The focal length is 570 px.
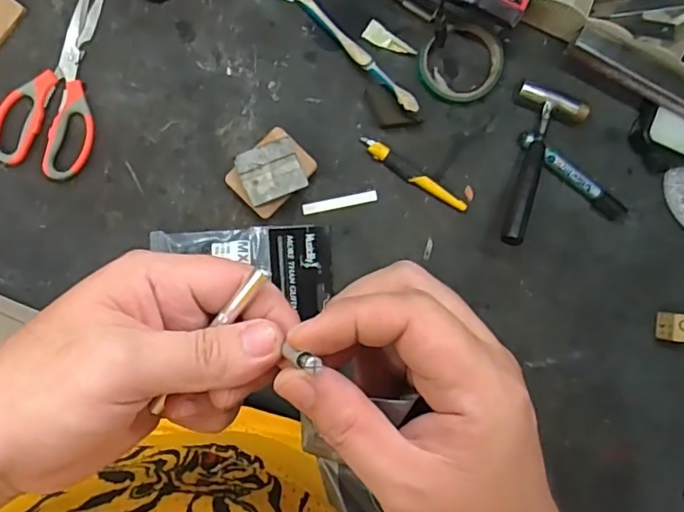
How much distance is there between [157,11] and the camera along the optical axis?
58.9 centimetres

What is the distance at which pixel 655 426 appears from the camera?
64.3cm

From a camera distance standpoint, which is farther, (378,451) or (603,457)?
(603,457)

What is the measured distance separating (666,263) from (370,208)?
337mm

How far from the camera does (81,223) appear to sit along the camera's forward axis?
1.902ft

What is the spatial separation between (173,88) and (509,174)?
37.0 cm

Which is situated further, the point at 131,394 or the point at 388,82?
the point at 388,82

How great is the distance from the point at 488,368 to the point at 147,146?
18.89 inches

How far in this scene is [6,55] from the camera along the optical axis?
56.9 cm

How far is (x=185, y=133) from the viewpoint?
590 mm

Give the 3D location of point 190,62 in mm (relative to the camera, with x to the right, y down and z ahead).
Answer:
(-158, -202, 593)

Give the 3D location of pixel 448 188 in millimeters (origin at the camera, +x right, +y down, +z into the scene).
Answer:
(116, -74, 620)

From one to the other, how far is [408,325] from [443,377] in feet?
0.076

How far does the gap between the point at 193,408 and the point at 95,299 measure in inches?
2.51

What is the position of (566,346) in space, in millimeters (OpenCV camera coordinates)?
(247, 100, 628)

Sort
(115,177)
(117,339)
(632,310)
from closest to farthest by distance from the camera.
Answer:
(117,339) → (115,177) → (632,310)

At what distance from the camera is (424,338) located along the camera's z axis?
210 mm

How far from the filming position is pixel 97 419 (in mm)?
213

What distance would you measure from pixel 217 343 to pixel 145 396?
34 mm

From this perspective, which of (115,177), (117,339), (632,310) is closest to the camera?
(117,339)

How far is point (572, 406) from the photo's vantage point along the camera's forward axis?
0.638 m

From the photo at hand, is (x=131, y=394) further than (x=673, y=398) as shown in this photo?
No

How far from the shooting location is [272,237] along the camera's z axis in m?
0.595
